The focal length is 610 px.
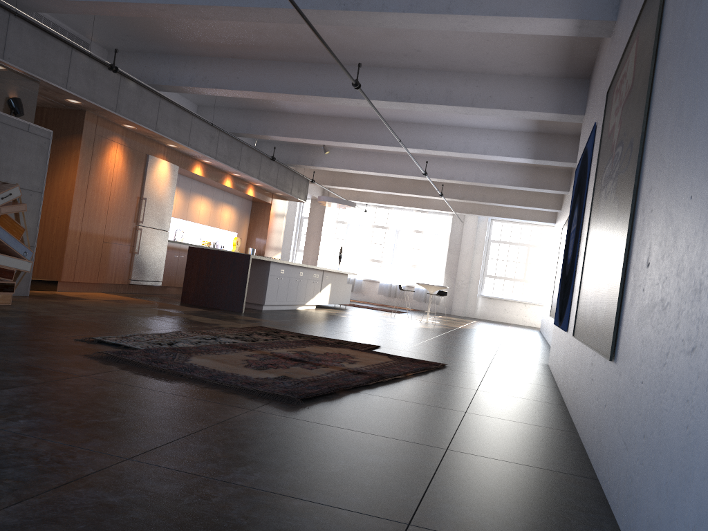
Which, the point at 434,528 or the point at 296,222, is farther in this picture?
the point at 296,222

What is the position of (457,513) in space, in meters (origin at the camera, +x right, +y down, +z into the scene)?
(0.29, 0.87, 2.27)

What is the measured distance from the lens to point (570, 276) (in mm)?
6682

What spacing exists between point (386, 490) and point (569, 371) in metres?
3.33

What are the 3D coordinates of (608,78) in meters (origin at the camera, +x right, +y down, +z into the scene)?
(2.08, -1.83, 5.60)

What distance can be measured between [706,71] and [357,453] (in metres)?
2.09

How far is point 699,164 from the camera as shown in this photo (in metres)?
1.94

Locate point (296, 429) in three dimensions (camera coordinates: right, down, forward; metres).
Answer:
(-0.43, 0.77, 3.13)

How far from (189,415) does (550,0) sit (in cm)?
491

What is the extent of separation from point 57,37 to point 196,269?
399cm

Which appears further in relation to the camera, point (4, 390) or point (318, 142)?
point (318, 142)

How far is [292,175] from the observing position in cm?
1575

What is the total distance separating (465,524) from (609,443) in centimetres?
102

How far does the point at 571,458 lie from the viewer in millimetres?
3346

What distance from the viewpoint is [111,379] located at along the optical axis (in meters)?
3.67

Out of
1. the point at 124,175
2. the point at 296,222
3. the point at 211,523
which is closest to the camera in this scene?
the point at 211,523

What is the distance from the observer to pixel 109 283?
10118 mm

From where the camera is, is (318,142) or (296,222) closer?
(318,142)

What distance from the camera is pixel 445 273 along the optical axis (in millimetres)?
23055

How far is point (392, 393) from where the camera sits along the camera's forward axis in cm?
456

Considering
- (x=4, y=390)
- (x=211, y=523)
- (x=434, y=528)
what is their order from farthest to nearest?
(x=4, y=390) → (x=434, y=528) → (x=211, y=523)

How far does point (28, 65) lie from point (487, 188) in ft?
40.3

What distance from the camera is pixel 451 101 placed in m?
8.80
